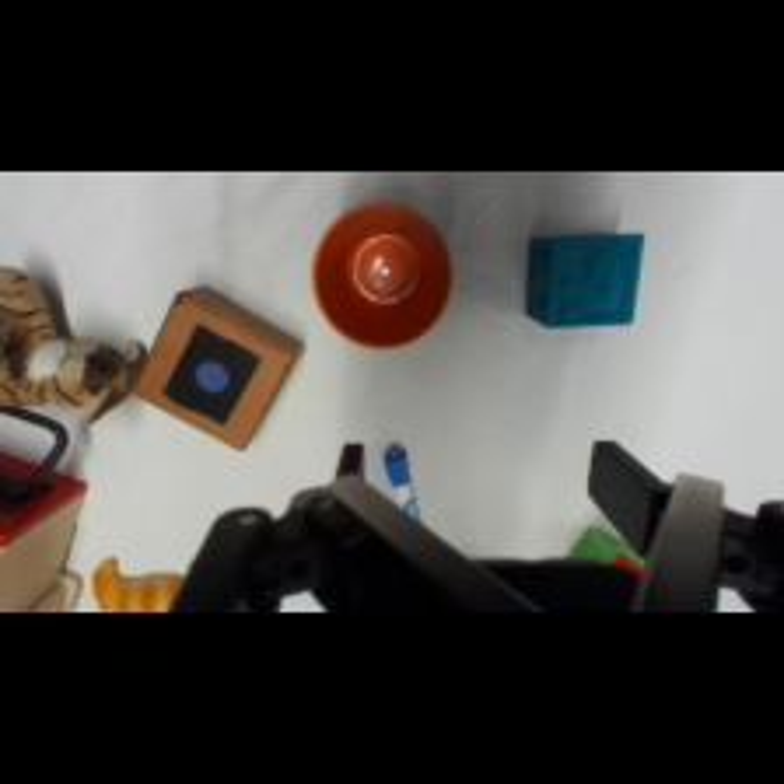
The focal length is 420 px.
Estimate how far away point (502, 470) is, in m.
0.362
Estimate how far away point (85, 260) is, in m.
0.312
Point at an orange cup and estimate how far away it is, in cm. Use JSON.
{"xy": [383, 274], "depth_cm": 31.0}
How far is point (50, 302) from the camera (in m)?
0.322
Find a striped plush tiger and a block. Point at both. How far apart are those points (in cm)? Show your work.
Striped plush tiger: at (40, 365), depth ≈ 27.8 cm
Block: at (572, 281), depth ≈ 26.6 cm
Difference across the image ≈ 34.9 cm
Depth difference = 27.8 - 26.6 = 1.2 cm
Total distance = sqrt(difference across the image^2 + depth difference^2) = sqrt(34.9^2 + 1.2^2) = 34.9 cm
